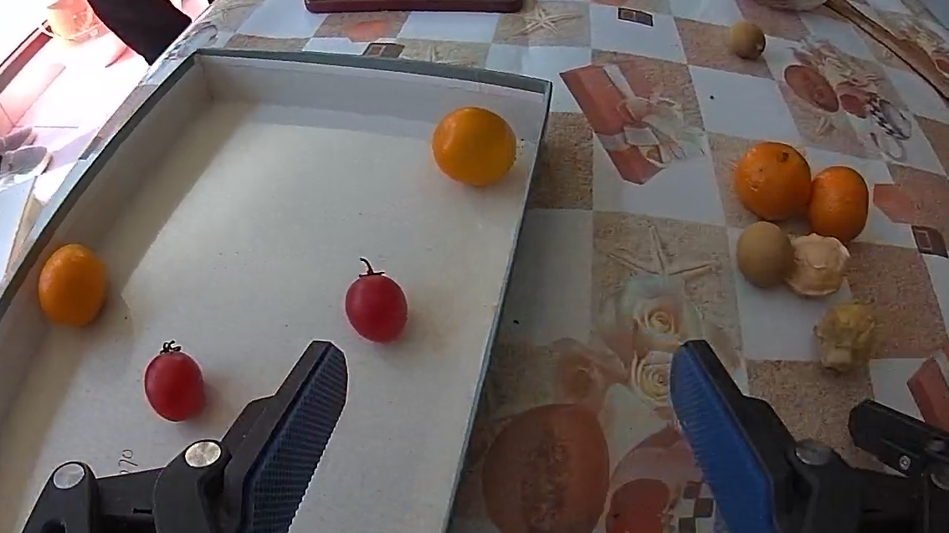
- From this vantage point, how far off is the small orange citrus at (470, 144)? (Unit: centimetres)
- 20.9 cm
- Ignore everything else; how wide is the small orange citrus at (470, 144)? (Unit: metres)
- 0.035 m
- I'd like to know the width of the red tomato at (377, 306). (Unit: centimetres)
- 2.3 cm
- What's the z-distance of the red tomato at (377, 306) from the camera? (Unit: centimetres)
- 17.1 cm
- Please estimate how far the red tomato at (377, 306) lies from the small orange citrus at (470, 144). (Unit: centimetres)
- 7.7 cm
